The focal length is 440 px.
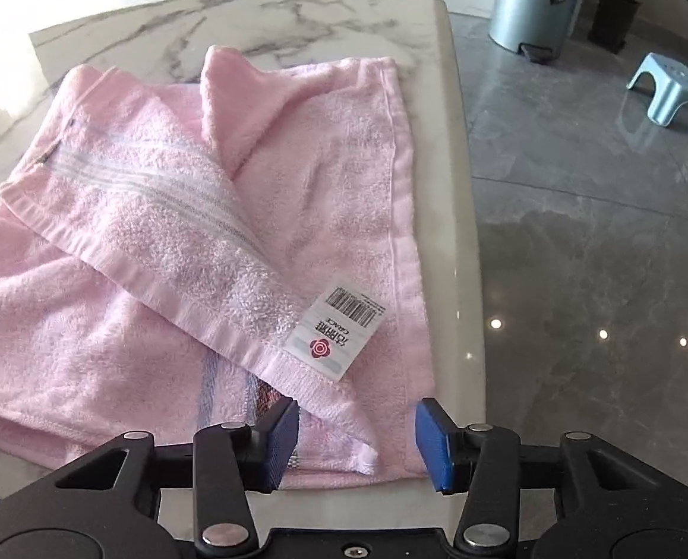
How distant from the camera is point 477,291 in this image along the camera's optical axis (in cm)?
23.9

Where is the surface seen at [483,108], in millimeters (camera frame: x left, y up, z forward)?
(-350, 439, 1035)

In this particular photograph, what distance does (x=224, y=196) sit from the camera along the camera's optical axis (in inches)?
9.21

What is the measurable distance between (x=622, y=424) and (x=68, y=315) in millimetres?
779

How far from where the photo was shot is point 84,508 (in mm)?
55

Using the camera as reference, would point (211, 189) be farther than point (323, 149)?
No

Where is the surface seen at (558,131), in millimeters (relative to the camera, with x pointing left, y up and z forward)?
(-541, 384, 997)

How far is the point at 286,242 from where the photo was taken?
257mm

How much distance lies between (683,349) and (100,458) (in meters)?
0.937

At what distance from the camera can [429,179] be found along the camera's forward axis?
0.939 feet

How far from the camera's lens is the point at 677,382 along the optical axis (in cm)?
64.4

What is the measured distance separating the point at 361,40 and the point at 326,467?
1.250 feet

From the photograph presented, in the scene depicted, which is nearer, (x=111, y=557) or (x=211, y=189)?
(x=111, y=557)

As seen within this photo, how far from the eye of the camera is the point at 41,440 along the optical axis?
18.9cm

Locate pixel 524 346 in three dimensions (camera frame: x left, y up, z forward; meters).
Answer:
(-0.305, -0.111, 0.705)

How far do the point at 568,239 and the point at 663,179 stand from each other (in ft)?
1.415

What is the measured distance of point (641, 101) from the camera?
111.5 centimetres

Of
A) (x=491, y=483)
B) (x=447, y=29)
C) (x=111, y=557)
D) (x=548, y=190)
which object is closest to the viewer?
(x=111, y=557)

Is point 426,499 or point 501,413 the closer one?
point 426,499

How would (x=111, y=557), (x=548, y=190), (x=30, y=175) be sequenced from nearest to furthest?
(x=111, y=557) < (x=30, y=175) < (x=548, y=190)

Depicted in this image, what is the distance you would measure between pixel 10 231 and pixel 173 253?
0.147 m

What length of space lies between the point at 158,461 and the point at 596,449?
0.305 ft

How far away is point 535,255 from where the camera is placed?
800 mm
